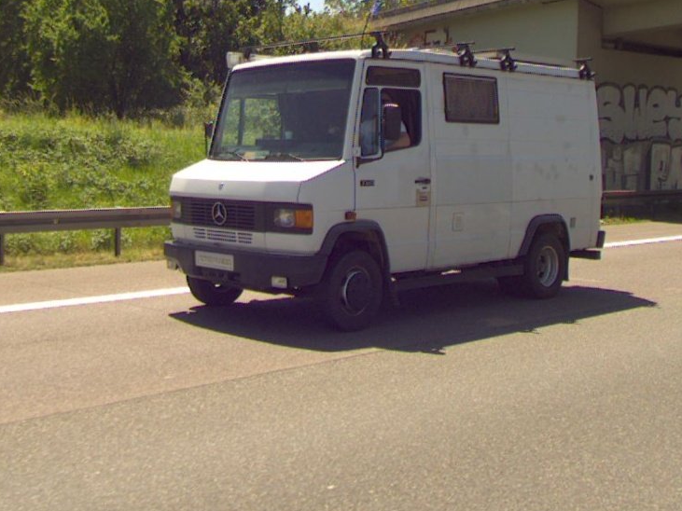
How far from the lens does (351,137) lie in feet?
28.7

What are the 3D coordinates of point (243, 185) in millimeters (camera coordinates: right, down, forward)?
(-938, -644, 8815)

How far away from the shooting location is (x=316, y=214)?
330 inches

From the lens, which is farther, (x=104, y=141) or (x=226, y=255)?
(x=104, y=141)

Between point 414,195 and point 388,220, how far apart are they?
488 mm

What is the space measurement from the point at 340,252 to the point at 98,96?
81.7 feet

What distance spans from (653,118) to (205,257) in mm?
26676

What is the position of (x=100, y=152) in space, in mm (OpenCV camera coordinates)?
(-5154, -2103, 19258)

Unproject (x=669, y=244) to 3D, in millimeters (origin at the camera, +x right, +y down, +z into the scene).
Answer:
(5682, -236, 17164)

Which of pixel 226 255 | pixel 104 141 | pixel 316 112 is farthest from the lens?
pixel 104 141

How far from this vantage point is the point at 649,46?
3590cm

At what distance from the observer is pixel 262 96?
9.70m

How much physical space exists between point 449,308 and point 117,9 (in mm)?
24071

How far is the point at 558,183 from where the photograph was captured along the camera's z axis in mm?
10655

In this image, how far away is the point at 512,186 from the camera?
10.0 metres

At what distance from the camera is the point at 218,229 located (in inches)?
361

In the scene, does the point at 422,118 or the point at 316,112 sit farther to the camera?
the point at 316,112

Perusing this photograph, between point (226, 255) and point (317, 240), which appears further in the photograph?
point (226, 255)

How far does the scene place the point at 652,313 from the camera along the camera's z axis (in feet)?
31.2

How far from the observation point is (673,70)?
110 feet

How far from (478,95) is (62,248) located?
27.2 ft

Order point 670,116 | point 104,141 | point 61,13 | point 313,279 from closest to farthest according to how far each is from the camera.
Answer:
point 313,279 → point 104,141 → point 61,13 → point 670,116

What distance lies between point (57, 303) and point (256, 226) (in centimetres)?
228
